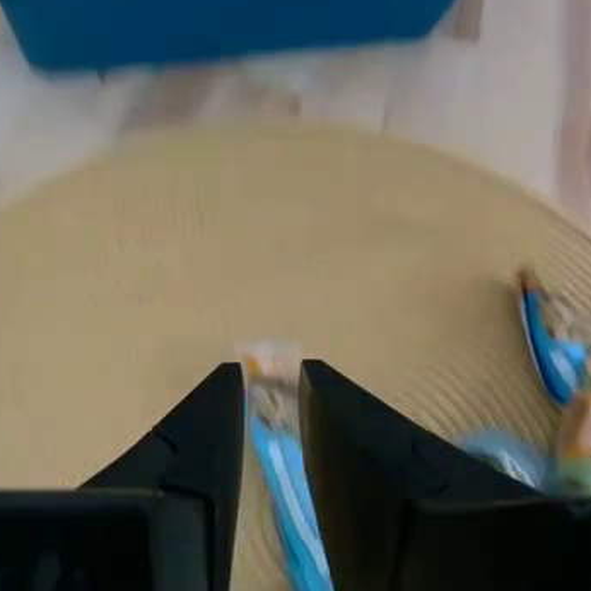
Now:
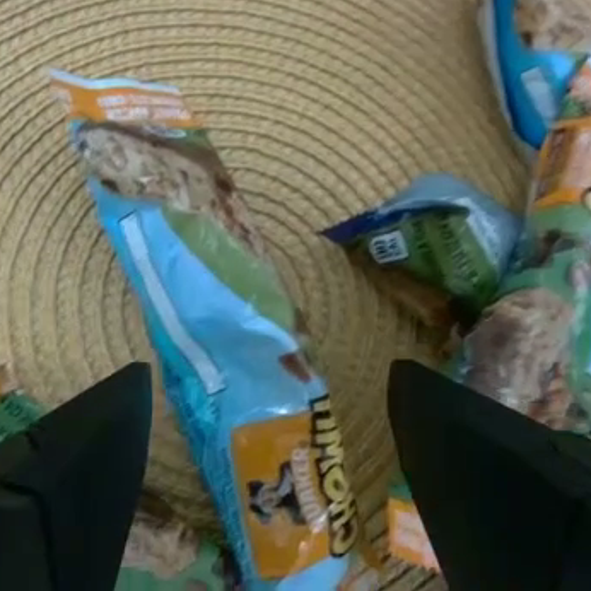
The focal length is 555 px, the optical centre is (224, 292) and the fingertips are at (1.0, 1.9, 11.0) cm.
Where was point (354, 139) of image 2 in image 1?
[429, 390]
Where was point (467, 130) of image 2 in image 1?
[515, 389]
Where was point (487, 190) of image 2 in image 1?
[531, 436]
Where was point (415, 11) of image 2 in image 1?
[477, 300]
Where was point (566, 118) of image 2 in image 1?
[584, 391]
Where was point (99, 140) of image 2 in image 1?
[260, 391]
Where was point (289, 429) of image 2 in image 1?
out of view
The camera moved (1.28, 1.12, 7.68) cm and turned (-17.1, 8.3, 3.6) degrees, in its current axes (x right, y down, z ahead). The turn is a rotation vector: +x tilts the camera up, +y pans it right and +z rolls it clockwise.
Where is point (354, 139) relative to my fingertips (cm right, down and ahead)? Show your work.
In image 1: (429, 390)
Lens distortion: small
With the camera's turn undone = (429, 390) rotated by (17.1, -8.3, -3.6) degrees = (341, 212)
Shift in y = 212 − 139 = 73 px
Pixels from centre = 212 − 292 = -80 px
Depth = (focal length × move down − pixels from centre × move ahead) ÷ shift = (555 × 1.12 − (-80) × 7.68) ÷ 73 = (621.6 − (-614.4)) ÷ 73 = 1236 ÷ 73 = 16.9 cm
Right of the camera = (x − centre x) × depth ÷ focal length = (354 − 224) × 16.9 ÷ 555 = 4.0 cm
Down from the camera = (y − centre y) × depth ÷ focal length = (139 − 292) × 16.9 ÷ 555 = -4.7 cm
From the fingertips = (right, down, depth) − fingertips = (4.0, -4.7, 16.9) − (1.0, 1.9, 11.0) = (3.0, -6.6, 5.9) cm
Between the fingers? no
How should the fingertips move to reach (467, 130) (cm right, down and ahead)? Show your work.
In image 1: (515, 389)
Lens distortion: small
With the camera's turn undone = (515, 389) rotated by (17.1, -8.3, -3.6) degrees = (418, 206)
Shift in y = 206 − 130 = 76 px
Pixels from centre = 206 − 292 = -86 px
Depth = (focal length × move down − pixels from centre × move ahead) ÷ shift = (555 × 1.12 − (-86) × 7.68) ÷ 76 = (621.6 − (-660.48)) ÷ 76 = 1282.08 ÷ 76 = 16.9 cm
Right of the camera = (x − centre x) × depth ÷ focal length = (467 − 224) × 16.9 ÷ 555 = 7.4 cm
Down from the camera = (y − centre y) × depth ÷ focal length = (130 − 292) × 16.9 ÷ 555 = -4.9 cm
From the fingertips = (right, down, depth) − fingertips = (7.4, -4.9, 16.9) − (1.0, 1.9, 11.0) = (6.4, -6.8, 5.9) cm
Between the fingers? no
